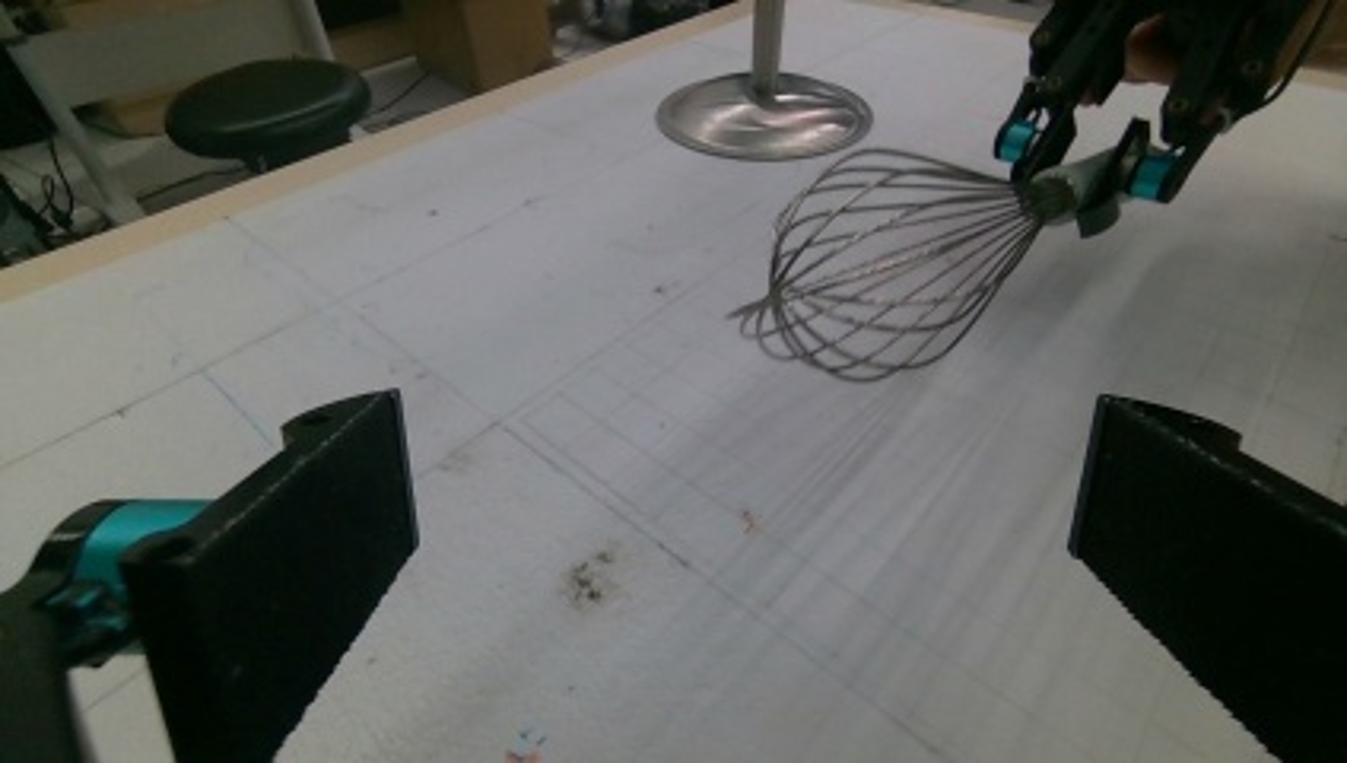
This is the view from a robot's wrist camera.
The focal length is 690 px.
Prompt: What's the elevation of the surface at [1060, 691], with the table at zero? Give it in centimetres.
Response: 0.0 centimeters

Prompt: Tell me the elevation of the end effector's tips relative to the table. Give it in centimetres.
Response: 11.2 centimeters

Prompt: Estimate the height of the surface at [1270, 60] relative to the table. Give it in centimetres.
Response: 11.0 centimeters

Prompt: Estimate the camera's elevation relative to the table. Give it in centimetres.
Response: 19.5 centimeters

